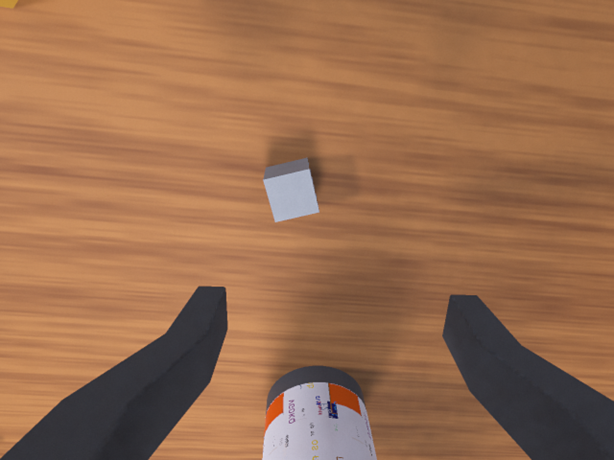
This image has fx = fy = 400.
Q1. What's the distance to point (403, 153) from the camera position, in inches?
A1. 8.3

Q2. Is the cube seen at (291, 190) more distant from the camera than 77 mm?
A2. yes

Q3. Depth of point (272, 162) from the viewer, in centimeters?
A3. 21.0

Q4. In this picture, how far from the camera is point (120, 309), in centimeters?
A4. 24.4

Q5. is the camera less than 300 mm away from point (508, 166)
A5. yes

